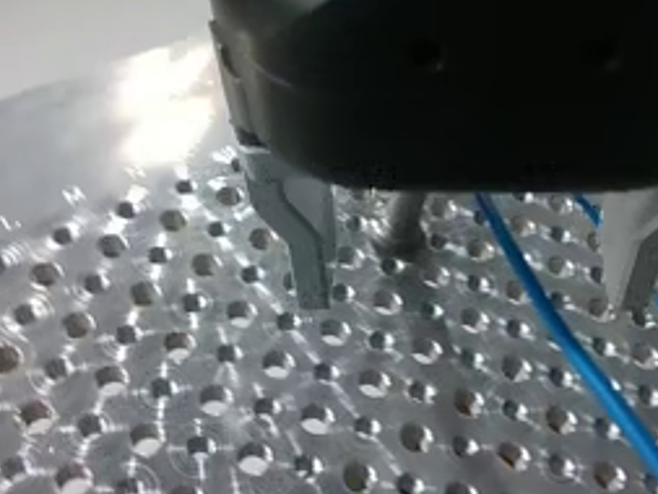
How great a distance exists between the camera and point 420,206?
24.7cm

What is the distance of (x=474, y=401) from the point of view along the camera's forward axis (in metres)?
0.231

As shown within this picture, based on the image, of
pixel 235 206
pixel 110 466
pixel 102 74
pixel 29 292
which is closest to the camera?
pixel 110 466

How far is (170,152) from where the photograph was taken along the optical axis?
27.4 centimetres

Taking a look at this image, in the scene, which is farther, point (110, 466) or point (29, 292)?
point (29, 292)

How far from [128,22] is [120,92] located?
1.058 meters

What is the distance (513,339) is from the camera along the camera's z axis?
24.4cm

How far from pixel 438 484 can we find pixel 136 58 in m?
0.186

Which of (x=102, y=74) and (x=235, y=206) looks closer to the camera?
(x=235, y=206)

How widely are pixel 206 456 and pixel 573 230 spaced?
146mm

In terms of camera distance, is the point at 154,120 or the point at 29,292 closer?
the point at 29,292

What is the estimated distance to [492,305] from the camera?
251 mm

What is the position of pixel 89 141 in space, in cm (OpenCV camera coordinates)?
(-7.9, -3.5, 27.3)

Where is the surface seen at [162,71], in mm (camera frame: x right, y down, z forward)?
(-60, -64, 296)

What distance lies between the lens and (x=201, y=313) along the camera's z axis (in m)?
0.240

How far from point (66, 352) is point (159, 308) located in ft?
0.090

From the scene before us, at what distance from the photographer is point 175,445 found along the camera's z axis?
0.708ft

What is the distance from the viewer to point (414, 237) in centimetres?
25.9

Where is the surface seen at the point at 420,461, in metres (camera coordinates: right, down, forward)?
(0.025, 0.060, 0.218)

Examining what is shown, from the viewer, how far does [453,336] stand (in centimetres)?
24.2

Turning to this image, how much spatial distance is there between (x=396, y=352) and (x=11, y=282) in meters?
0.113

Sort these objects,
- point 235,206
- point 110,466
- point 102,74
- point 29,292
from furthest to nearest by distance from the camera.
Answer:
point 102,74, point 235,206, point 29,292, point 110,466

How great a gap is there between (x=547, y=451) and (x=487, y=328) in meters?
0.042
